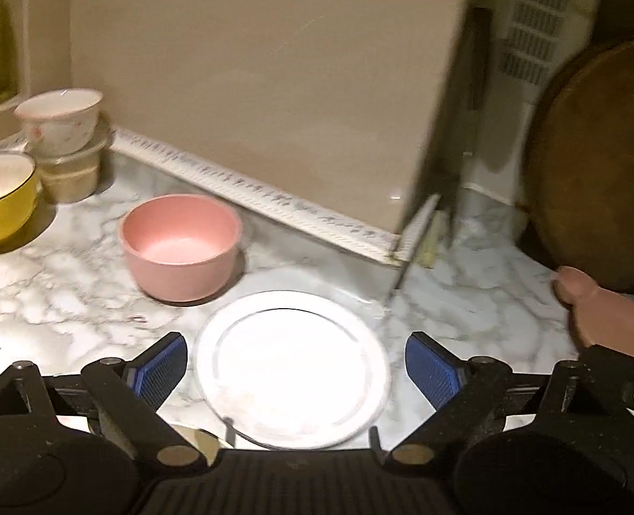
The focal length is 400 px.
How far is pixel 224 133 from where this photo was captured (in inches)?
15.45

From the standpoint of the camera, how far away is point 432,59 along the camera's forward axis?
27.1cm

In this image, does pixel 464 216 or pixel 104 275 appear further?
pixel 464 216

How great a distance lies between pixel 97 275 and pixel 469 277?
417 millimetres

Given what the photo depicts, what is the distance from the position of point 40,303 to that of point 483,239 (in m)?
0.55

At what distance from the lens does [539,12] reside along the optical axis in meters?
0.38

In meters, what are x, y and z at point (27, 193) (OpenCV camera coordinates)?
(-0.305, -0.065, 0.340)

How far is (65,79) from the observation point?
440 millimetres

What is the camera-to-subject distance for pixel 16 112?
34.2 cm

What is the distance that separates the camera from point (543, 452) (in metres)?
0.06

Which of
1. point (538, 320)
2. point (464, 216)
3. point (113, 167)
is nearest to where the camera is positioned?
point (538, 320)

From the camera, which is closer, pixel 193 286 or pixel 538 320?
pixel 193 286

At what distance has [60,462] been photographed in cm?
5.0

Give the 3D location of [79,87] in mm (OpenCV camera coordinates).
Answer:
(-332, -237, 454)

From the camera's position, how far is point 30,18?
0.34m

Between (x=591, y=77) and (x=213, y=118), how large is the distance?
425 mm

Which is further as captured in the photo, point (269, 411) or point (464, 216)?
point (464, 216)

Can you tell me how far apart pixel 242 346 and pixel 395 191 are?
18.8cm

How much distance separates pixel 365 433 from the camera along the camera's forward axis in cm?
28.5

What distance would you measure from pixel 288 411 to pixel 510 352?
0.24 meters

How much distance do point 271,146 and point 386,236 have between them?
0.14m

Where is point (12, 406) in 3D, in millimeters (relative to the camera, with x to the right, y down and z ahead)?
(-72, 37, 70)

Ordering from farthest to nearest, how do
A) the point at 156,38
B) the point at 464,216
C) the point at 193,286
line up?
1. the point at 464,216
2. the point at 156,38
3. the point at 193,286
